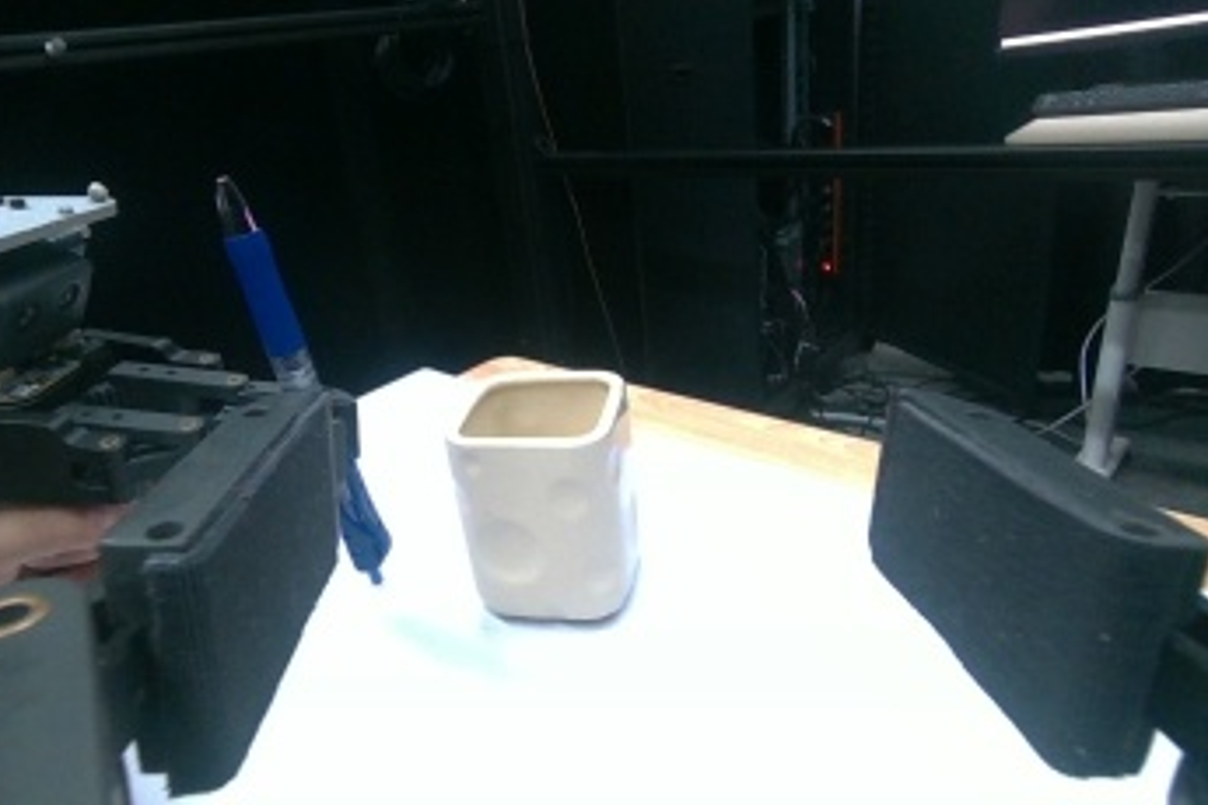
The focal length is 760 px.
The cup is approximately 8.1 centimeters in width.
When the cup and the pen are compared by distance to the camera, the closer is the pen.
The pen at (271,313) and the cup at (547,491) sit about 16.4 centimeters from each other.
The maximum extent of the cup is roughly 12.9 centimeters.
